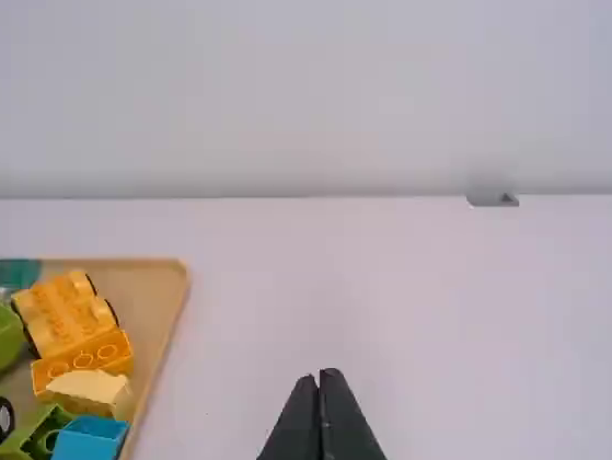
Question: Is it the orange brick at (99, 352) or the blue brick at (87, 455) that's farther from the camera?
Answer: The orange brick.

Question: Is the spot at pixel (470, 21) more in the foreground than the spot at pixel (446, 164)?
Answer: Yes.

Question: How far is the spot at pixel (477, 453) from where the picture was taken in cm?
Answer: 26.9 centimeters.

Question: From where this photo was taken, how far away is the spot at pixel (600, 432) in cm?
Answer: 27.9 centimeters.

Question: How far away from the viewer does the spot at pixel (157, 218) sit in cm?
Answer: 52.6 centimeters.

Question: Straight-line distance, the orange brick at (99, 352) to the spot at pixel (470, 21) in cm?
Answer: 50.3 centimeters.

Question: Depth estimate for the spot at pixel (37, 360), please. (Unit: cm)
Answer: 30.2 centimeters.

